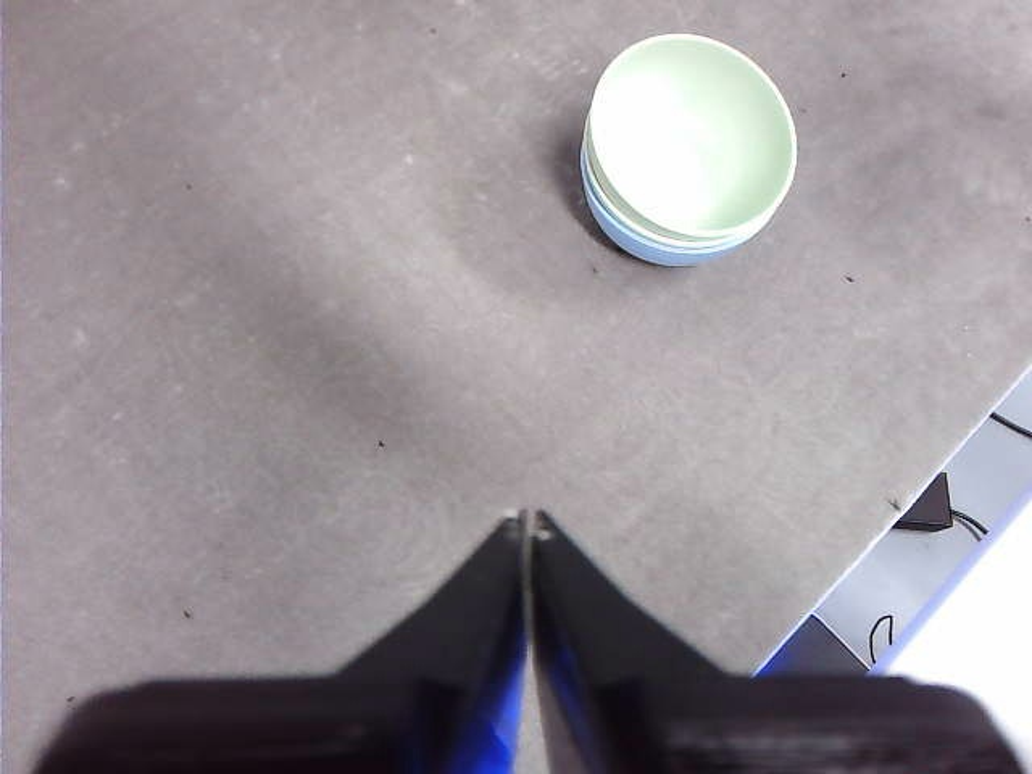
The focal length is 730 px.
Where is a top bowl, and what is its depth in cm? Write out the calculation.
Location: (689, 124)
Edge pixels: (589, 136), (794, 136)
Span in pixels = 794 - 589 = 205 px
Actual span ≈ 13.8 cm
Depth = focal length · actual span / span in pixels = 730 · 13.8 / 205 = 49.1 cm
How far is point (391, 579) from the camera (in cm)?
44.0
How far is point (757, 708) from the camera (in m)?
0.05
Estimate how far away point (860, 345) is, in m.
0.51
